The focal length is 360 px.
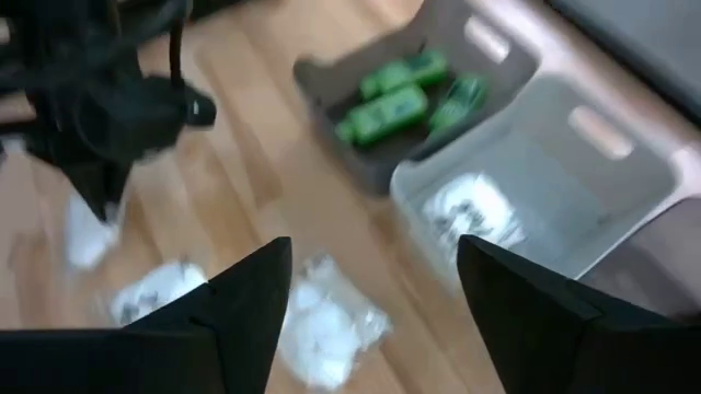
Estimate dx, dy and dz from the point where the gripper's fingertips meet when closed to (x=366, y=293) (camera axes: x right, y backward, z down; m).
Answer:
(0.004, -0.205, 0.067)

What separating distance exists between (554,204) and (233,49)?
0.401 m

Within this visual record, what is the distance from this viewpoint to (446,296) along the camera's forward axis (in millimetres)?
311

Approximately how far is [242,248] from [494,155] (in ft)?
0.866

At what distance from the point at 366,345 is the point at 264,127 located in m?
0.245

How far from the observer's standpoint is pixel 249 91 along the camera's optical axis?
41.2 centimetres

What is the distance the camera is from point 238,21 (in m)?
0.461

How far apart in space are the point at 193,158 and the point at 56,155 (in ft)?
0.489

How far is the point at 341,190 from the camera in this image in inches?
14.03

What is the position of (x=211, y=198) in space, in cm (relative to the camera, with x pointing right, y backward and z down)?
(-13.7, -35.5, 0.2)

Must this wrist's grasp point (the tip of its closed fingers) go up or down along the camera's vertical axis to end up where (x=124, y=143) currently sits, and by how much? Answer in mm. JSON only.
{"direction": "up", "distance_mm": 51}

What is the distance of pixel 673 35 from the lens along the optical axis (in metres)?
0.415

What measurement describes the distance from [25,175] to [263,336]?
1.422 ft

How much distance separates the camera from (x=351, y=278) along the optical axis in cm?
32.0

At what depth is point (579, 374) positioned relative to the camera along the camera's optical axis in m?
0.064

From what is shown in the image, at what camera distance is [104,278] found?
12.71 inches

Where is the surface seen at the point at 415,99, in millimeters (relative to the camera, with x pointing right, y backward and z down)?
(67, -364, -99)

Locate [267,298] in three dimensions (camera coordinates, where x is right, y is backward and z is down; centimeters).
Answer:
(-1.9, -8.3, 2.4)

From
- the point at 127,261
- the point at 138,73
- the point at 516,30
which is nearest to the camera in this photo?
the point at 138,73

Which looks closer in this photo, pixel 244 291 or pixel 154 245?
pixel 244 291

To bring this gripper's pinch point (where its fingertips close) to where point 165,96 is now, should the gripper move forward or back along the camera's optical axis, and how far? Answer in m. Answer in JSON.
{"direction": "forward", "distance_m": 0.121}

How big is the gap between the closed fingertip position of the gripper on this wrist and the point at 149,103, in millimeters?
189

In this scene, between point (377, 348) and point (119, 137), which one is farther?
point (377, 348)

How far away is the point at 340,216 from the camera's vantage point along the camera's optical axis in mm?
345

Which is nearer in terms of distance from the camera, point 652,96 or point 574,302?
point 574,302

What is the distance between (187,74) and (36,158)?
0.221 meters

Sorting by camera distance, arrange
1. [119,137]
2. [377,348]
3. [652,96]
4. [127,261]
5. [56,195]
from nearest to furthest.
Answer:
[119,137] < [377,348] < [127,261] < [56,195] < [652,96]
